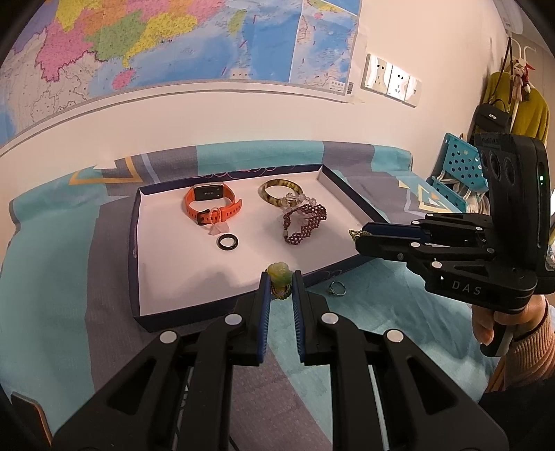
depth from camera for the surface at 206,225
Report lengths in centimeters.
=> I'd say 24.5 cm.
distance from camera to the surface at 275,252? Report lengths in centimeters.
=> Roughly 23.3 cm from the viewpoint.
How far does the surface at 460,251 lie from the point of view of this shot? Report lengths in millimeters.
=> 101 mm, roughly.
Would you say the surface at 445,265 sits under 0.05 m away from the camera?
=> no
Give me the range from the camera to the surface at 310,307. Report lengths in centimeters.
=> Depth: 8.9 cm.
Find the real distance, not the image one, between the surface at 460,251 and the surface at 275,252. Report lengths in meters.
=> They're about 0.181 m apart.
